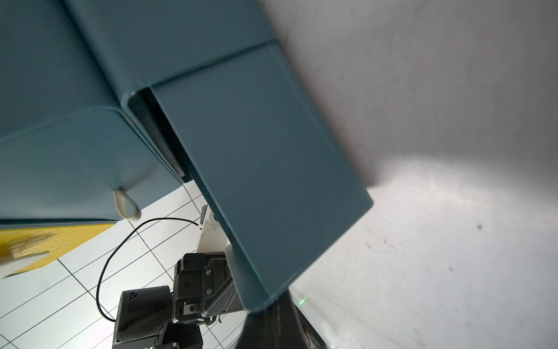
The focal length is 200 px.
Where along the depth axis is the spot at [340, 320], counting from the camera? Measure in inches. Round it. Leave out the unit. 9
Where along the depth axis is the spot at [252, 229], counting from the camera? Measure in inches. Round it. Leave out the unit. 3
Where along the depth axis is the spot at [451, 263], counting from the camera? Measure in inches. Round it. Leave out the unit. 3
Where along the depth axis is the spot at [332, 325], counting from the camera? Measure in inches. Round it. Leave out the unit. 11
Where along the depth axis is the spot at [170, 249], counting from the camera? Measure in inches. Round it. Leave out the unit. 24
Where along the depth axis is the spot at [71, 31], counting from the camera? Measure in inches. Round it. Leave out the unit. 3
